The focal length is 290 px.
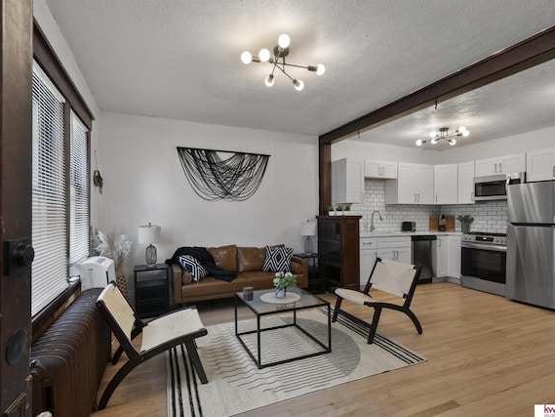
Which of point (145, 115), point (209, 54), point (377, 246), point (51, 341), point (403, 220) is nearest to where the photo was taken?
point (51, 341)

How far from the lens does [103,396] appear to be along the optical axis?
200 cm

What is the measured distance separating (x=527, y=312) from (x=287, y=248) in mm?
3288

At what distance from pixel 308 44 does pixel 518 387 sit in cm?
314

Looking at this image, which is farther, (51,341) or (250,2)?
(250,2)

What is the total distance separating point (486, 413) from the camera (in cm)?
198

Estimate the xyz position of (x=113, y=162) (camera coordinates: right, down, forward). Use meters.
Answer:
(-2.28, -0.64, 4.01)

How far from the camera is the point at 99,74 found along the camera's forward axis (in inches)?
115

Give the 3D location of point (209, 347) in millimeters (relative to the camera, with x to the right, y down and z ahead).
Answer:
(-674, 1362, 2862)

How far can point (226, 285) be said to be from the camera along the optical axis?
12.7ft

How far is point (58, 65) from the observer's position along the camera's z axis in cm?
217

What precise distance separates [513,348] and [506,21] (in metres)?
2.86

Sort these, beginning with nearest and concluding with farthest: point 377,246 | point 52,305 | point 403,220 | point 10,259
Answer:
1. point 10,259
2. point 52,305
3. point 377,246
4. point 403,220

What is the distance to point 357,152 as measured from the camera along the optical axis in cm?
577

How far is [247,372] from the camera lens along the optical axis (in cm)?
242

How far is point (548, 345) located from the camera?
2.97 meters

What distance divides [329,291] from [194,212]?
8.31ft

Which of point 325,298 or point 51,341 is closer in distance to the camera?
point 51,341

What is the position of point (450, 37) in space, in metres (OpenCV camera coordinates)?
(1.38, -1.37, 2.39)

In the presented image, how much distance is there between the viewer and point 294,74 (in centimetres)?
300

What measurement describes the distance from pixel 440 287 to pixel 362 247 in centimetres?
163

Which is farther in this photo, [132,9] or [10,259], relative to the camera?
[132,9]

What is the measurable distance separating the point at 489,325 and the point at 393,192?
9.39ft
